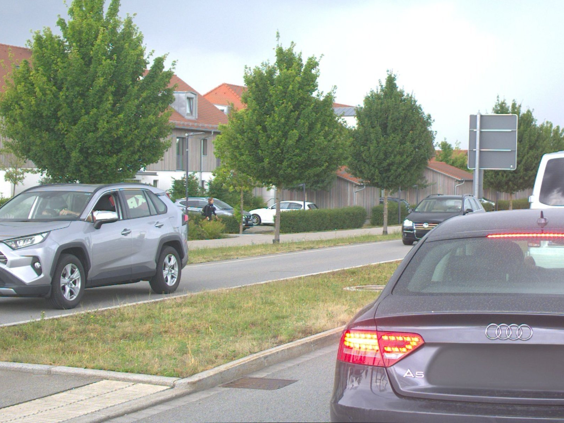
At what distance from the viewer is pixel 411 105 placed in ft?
171

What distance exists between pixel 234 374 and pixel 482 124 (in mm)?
54130

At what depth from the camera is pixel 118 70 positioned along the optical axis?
2915cm

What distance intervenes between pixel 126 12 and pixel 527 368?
2674 centimetres

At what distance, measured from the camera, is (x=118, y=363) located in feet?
32.8

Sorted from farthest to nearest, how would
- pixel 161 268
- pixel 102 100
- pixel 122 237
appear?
pixel 102 100
pixel 161 268
pixel 122 237

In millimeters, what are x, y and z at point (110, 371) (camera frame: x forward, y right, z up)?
(9688, -1369, -1269)

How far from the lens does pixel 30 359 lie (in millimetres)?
10219

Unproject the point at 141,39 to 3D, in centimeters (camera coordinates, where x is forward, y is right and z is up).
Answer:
(3046, -353, 431)

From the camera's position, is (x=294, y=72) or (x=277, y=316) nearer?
(x=277, y=316)

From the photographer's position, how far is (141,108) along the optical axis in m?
29.3

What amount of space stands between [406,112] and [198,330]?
40122mm

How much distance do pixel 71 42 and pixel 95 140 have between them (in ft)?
9.33

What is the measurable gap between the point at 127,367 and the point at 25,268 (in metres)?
5.51

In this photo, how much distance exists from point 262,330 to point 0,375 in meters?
3.62

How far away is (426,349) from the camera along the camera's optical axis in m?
4.97

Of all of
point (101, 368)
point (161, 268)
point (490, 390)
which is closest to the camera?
point (490, 390)

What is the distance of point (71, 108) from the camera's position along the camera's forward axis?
96.3 ft

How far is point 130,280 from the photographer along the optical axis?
16724 millimetres

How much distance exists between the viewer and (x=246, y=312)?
14.2 m

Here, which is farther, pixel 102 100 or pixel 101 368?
pixel 102 100

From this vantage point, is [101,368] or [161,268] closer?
[101,368]

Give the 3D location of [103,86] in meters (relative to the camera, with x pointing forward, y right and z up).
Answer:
(29.70, -4.38, 3.06)
